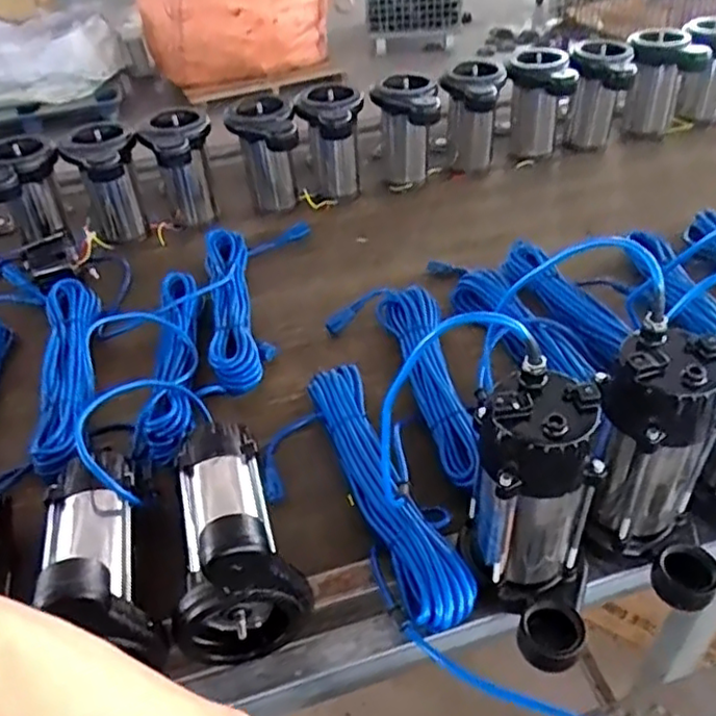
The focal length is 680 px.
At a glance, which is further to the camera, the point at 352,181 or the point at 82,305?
the point at 352,181

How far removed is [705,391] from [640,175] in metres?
0.86

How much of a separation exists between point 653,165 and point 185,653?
1191 mm

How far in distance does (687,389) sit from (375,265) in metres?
0.65

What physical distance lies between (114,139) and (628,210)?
0.90 meters

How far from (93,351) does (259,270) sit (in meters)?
0.31

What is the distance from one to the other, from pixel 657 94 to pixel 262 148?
83.6cm

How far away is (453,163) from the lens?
1383 mm

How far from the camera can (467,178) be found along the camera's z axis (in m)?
1.34

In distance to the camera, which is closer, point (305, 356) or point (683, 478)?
point (683, 478)

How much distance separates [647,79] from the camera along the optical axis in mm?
1377

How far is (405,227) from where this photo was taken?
122.6 cm

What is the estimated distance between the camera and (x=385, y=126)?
1.32 m

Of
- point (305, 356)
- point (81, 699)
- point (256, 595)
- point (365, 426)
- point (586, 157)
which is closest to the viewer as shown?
point (81, 699)

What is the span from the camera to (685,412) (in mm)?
550

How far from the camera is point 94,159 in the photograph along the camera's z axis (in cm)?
114.1

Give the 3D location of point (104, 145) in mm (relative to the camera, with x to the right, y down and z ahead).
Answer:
(-420, -353, 1119)

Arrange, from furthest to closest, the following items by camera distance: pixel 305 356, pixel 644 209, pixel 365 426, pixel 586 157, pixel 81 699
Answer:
pixel 586 157 → pixel 644 209 → pixel 305 356 → pixel 365 426 → pixel 81 699

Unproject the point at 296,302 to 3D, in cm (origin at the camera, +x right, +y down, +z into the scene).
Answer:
(-9.3, -8.3, 101.2)

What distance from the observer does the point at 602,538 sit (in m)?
0.67

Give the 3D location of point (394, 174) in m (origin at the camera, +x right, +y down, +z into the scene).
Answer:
(0.074, -0.367, 1.348)

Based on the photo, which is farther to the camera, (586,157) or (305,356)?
(586,157)

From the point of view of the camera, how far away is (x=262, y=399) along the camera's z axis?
90.2 cm
